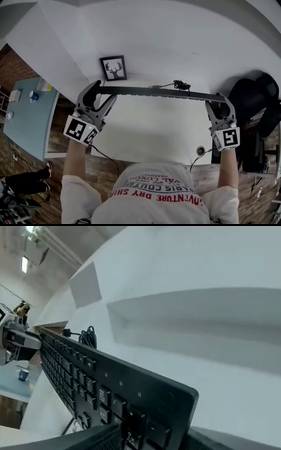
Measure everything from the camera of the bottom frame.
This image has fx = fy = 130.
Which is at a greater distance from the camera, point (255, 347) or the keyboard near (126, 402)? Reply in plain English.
From the camera's viewpoint, the farther of point (255, 347) and the keyboard near (126, 402) is point (255, 347).

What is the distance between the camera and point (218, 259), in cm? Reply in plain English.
Point (218, 259) appears at a camera distance of 38.8 cm.

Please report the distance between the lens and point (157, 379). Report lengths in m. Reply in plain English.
Point (157, 379) is at a depth of 0.073 m.

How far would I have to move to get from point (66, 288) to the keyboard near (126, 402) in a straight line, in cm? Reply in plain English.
The keyboard near (126, 402) lies at a distance from point (66, 288) of about 316.5 cm.

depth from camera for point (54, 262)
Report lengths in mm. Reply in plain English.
The distance from the camera to point (54, 262) is 3209 mm.

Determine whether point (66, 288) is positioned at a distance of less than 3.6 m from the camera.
Yes

